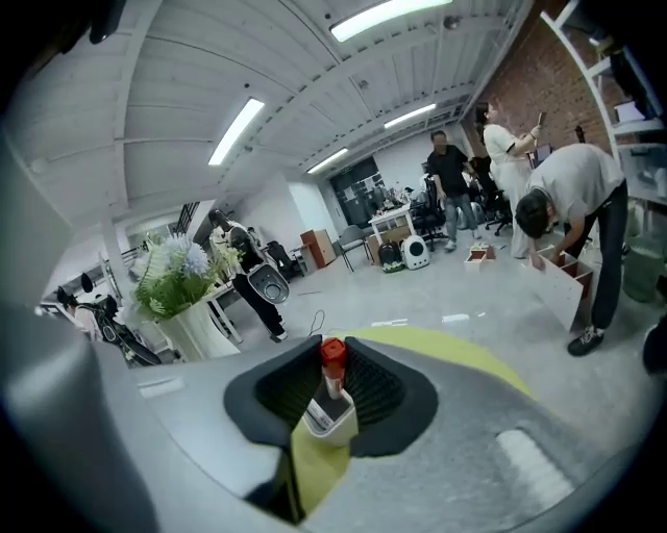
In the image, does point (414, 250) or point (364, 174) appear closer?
point (414, 250)

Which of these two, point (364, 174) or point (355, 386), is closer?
point (355, 386)

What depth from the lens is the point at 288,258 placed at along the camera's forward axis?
4.021 meters

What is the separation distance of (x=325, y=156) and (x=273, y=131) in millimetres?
1938

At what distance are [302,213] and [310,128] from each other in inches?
76.69

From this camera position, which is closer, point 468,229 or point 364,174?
point 468,229

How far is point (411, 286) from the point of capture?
1590 millimetres

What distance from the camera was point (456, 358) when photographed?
0.615 ft

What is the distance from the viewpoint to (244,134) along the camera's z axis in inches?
76.28

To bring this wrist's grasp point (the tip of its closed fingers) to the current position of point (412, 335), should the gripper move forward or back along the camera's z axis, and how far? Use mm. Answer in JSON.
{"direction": "forward", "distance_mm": 173}

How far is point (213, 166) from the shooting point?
228.3cm

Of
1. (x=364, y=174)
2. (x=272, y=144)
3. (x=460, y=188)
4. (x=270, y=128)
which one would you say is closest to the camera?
(x=460, y=188)

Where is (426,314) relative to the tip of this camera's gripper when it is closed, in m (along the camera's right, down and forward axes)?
(0.753, 0.377, 1.013)

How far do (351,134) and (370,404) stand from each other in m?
4.454

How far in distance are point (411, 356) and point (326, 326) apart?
64.34 inches

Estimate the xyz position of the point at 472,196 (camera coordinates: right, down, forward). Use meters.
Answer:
(3.417, -1.597, 2.974)

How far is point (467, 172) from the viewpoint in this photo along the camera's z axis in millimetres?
2848

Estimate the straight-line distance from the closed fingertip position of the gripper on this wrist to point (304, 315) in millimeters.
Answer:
2006

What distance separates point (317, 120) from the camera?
2.364 metres

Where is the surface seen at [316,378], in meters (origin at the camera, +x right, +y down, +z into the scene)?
(-0.010, 0.070, 0.081)

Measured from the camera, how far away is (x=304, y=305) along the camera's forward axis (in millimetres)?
2257

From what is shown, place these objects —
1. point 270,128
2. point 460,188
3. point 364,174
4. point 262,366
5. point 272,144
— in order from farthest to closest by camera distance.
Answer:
point 364,174, point 272,144, point 270,128, point 460,188, point 262,366

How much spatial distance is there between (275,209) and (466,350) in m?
4.461

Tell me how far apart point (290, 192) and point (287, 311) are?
9.376 feet

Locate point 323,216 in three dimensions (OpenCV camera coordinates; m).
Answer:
(-0.285, -1.333, 4.542)

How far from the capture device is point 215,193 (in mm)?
3059

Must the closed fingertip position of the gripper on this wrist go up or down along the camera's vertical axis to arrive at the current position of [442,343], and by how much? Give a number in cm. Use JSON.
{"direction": "down", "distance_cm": 9.4}
